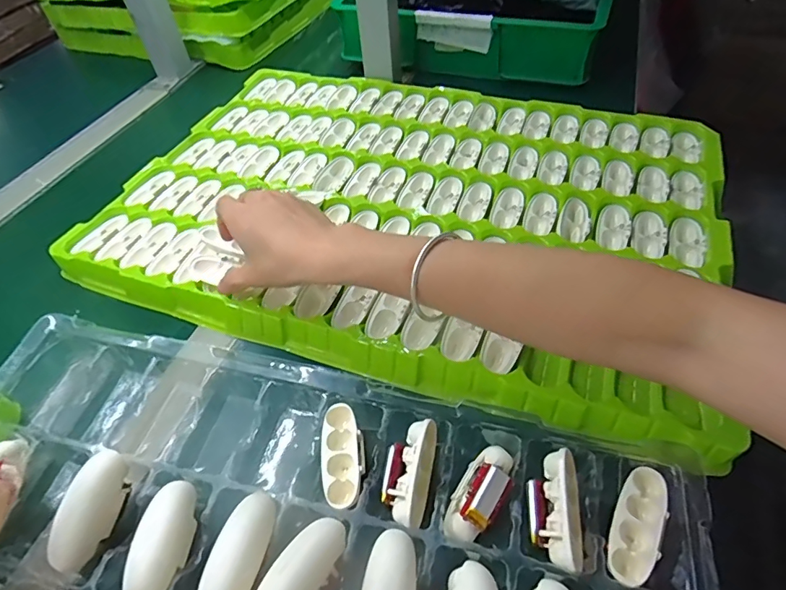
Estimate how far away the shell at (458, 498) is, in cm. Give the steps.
Endpoints: (499, 446), (455, 539)
Real size ≈ 6.2 cm
Apparent size = √((499 - 455)² + (539 - 446)²) = 103 px
Focal length ≈ 470 px
Depth = focal length × real size / apparent size = 470 × 6.2 / 103 = 28.3 cm
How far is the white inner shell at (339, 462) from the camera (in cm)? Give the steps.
Endpoints: (343, 402), (342, 509)
Real size ≈ 6.8 cm
Apparent size = √((343 - 342)² + (509 - 402)²) = 107 px
Depth = focal length × real size / apparent size = 470 × 6.8 / 107 = 29.9 cm
